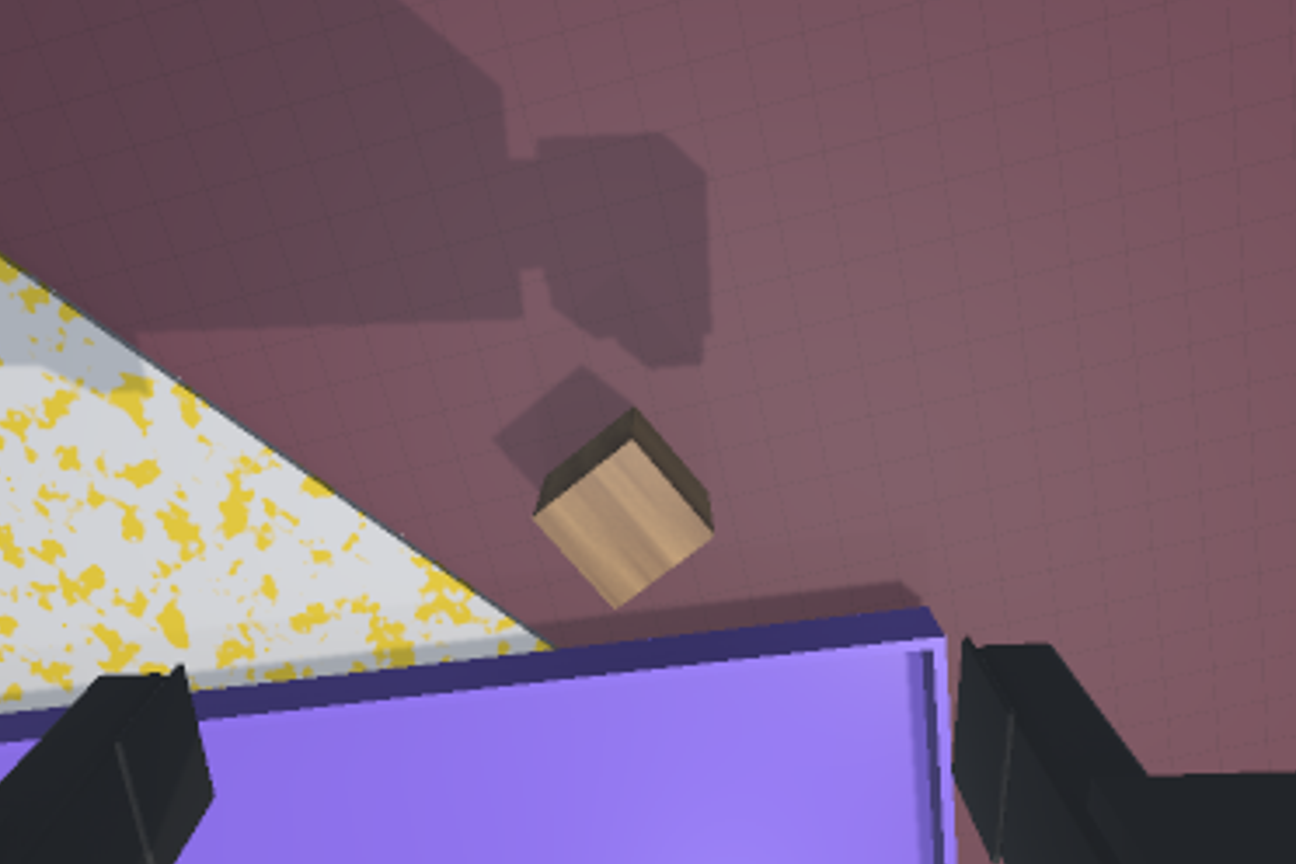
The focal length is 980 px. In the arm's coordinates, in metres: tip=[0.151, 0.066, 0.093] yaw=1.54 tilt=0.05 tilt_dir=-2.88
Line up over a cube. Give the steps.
Cube: at (625, 510)
Where the gripper would land: (602, 521)
Gap right in the image ≈ 0.004 m
Gap up in the image ≈ 0.002 m
Image right, in the arm's axes = (cos(yaw), sin(yaw)) = (cos(1.54), sin(1.54)) = (0.031, 1.000)
Image up, in the arm's axes = (-sin(yaw), cos(yaw)) = (-1.000, 0.031)
Move = gap right × image right + gap up × image up = 0.004 × (0.031, 1.000) + 0.002 × (-1.000, 0.031) = (-0.002, 0.004) m
New position = tip + move = (0.151, 0.066) + (-0.002, 0.004) = (0.149, 0.070) m
Length of the move = √((-0.002)² + 0.004²) = 0.004 m
Already lined up (within 0.02 m)? 0.004 < 0.02, so yes
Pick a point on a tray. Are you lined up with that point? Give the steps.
Tray: at (531, 830)
Where the gripper would land: (602, 521)
Gap right in the image ≈ -0.020 m
Gap up in the image ≈ -0.077 m
Image right, in the arm's axes = (cos(yaw), sin(yaw)) = (cos(1.54), sin(1.54)) = (0.031, 1.000)
Image up, in the arm's axes = (-sin(yaw), cos(yaw)) = (-1.000, 0.031)
Move = gap right × image right + gap up × image up = -0.020 × (0.031, 1.000) + (-0.077) × (-1.000, 0.031) = (0.076, -0.022) m
New position = tip + move = (0.151, 0.066) + (0.076, -0.022) = (0.227, 0.044) m
Length of the move = √(0.076² + (-0.022)²) = 0.079 m
Lined up (within 0.02 m)? 0.079 ≥ 0.02, so no
